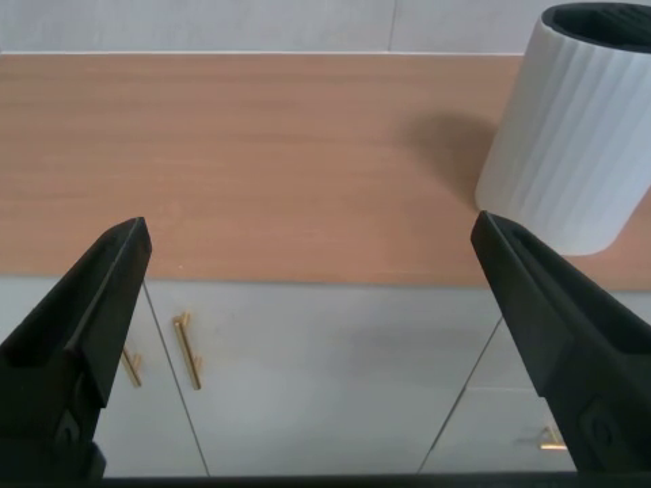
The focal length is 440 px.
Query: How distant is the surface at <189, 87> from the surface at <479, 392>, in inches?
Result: approximately 26.0 in
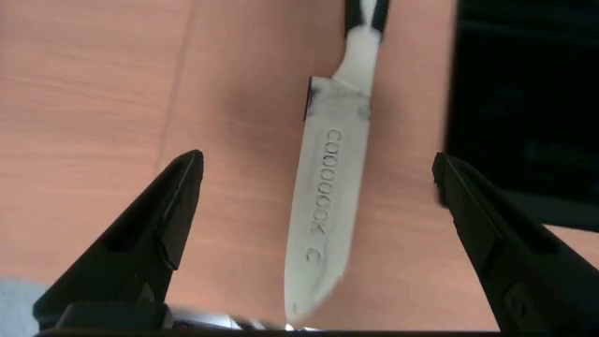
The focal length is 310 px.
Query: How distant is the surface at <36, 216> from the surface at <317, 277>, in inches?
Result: approximately 8.2 in
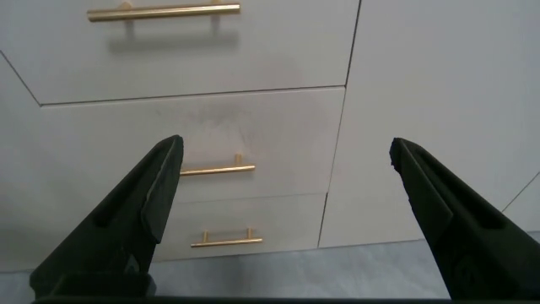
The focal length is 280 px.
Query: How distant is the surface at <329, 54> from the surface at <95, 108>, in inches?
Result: approximately 11.7 in
